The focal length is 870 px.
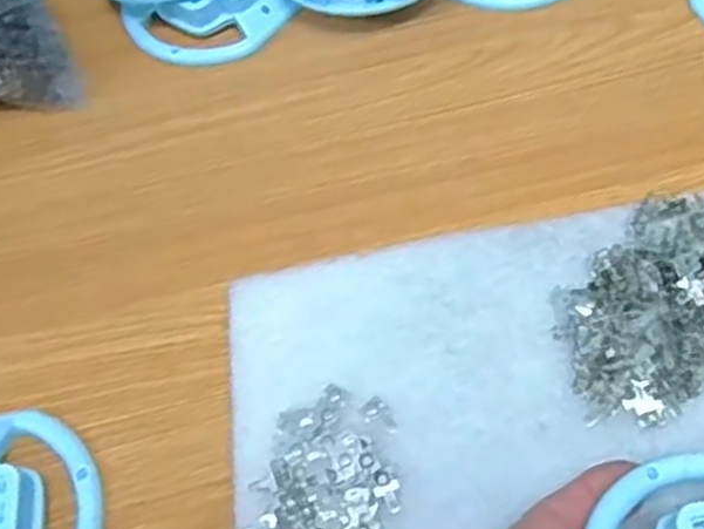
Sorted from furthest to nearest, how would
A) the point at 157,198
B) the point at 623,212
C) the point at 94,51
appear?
1. the point at 94,51
2. the point at 157,198
3. the point at 623,212

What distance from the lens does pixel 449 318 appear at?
1.176ft

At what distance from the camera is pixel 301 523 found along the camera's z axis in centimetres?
32.1

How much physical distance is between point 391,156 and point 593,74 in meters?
0.113

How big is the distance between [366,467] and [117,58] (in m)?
0.270

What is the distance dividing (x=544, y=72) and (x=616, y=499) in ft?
0.738

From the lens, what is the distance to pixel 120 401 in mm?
372

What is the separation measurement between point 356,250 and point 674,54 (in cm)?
19.7

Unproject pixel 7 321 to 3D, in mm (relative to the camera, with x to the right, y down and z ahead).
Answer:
(-152, 25, 401)

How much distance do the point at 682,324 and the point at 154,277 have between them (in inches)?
9.00

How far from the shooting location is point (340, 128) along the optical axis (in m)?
0.431

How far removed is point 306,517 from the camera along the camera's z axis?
1.055 ft

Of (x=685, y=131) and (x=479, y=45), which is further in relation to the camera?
(x=479, y=45)

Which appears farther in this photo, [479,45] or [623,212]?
[479,45]

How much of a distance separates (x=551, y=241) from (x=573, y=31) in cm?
14.1

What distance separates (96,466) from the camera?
35.6 cm

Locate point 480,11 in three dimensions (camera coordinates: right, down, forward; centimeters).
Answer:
(7.0, -13.8, 46.0)

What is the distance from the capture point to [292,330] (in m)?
0.364

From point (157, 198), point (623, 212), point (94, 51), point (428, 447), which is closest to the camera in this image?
point (428, 447)

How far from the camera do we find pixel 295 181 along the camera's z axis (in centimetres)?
41.7

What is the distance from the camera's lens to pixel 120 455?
36.0 cm

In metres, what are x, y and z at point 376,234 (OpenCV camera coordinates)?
(0.011, -0.014, 0.392)

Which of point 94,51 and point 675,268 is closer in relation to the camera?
point 675,268
